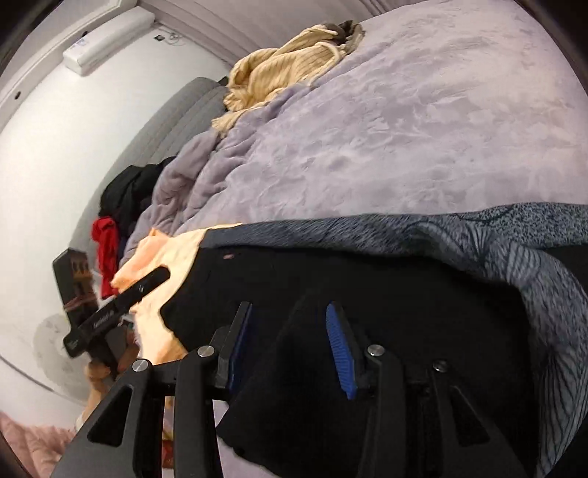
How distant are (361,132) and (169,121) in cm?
148.8

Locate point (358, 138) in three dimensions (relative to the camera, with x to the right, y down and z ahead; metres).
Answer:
(0.089, -0.142, 0.250)

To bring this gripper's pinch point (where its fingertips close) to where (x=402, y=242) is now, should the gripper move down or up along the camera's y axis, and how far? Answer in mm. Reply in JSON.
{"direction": "up", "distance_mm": 42}

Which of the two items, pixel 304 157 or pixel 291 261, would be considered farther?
pixel 304 157

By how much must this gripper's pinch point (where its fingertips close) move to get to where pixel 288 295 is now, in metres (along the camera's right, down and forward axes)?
(-0.001, 0.000, 0.059)

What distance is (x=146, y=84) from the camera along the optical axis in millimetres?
1157

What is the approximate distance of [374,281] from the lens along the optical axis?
0.459 feet

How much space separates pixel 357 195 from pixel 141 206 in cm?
92.4

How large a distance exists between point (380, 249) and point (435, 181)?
78 mm

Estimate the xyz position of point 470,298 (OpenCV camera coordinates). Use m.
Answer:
(0.097, 0.025, 0.089)

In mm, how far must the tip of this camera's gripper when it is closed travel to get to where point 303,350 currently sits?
40

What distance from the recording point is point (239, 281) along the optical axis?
0.245 m

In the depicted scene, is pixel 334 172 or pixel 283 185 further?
pixel 283 185

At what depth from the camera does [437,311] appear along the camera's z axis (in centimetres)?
10.1

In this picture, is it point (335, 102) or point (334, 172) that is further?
point (335, 102)

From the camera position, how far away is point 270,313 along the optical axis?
192 millimetres

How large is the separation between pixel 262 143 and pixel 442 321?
515 millimetres

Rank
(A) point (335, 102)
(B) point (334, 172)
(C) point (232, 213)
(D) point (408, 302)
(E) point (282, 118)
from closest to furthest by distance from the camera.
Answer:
(D) point (408, 302) < (B) point (334, 172) < (A) point (335, 102) < (C) point (232, 213) < (E) point (282, 118)

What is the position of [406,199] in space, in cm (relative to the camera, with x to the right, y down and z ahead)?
(9.5, -4.2, 16.0)

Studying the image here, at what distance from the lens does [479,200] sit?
111mm

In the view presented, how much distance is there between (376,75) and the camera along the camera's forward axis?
272 mm

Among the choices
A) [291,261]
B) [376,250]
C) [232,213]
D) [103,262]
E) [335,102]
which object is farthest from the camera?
[103,262]

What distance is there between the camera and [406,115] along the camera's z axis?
19.9cm

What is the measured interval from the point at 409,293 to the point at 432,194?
8.1 cm

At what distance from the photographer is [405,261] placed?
131mm

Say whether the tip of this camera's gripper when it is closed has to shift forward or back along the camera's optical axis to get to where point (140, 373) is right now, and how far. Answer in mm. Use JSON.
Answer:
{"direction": "back", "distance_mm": 69}

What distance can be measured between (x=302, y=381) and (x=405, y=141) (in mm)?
233
